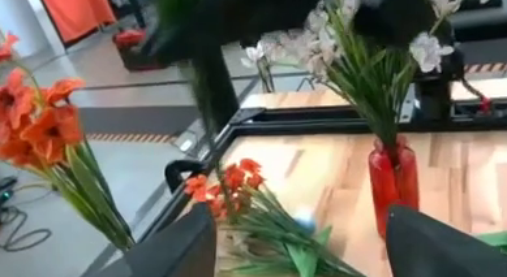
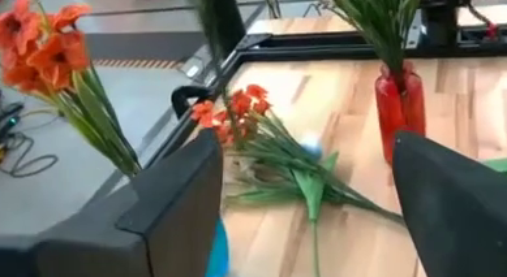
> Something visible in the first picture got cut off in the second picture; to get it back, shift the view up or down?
Up.
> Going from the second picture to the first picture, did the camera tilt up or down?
Up.
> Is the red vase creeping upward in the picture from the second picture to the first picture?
No.
